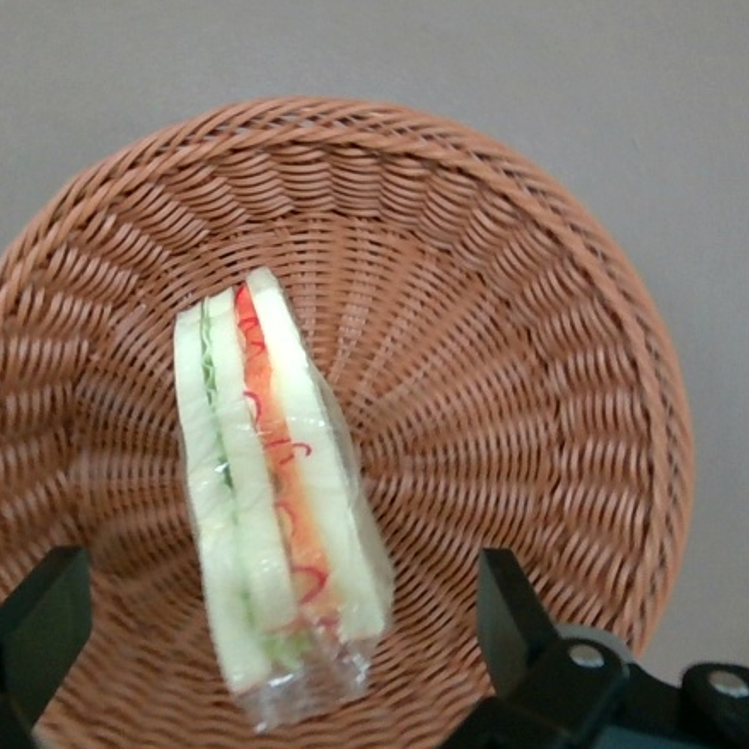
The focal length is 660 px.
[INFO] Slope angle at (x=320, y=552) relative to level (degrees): 43°
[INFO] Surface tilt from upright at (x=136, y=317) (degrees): 86°
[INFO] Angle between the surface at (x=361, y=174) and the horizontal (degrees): 66°
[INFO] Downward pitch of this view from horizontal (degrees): 82°
